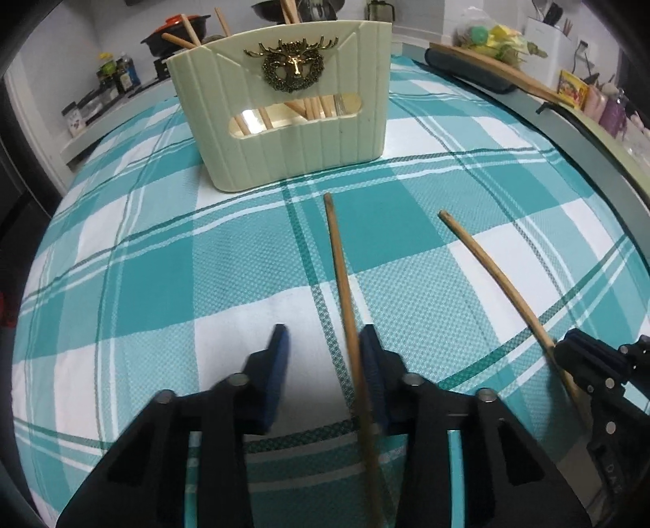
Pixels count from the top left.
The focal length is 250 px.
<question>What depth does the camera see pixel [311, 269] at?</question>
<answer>149 mm</answer>
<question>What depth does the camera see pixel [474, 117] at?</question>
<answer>263 mm</answer>
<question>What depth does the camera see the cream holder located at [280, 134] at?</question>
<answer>161 mm</answer>
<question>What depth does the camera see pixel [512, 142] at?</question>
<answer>232 mm</answer>
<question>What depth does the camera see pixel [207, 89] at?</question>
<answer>116 mm</answer>
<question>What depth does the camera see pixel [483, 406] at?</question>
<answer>60 mm</answer>
